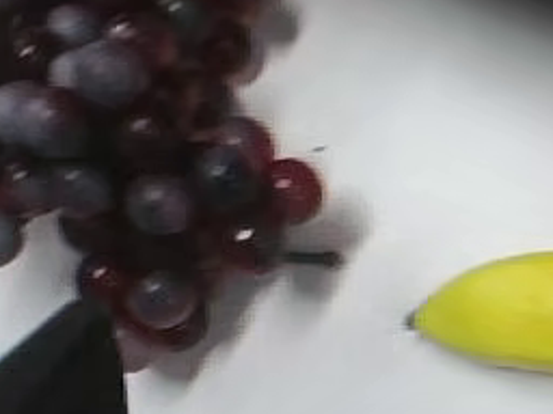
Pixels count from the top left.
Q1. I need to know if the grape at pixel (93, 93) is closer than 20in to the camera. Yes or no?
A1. Yes

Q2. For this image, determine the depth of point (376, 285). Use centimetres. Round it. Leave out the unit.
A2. 31

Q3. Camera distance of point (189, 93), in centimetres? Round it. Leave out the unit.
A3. 30

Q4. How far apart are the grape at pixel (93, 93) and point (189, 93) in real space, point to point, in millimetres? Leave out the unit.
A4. 34

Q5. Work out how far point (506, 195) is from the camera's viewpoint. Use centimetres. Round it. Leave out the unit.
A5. 30

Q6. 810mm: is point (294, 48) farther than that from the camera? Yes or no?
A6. No

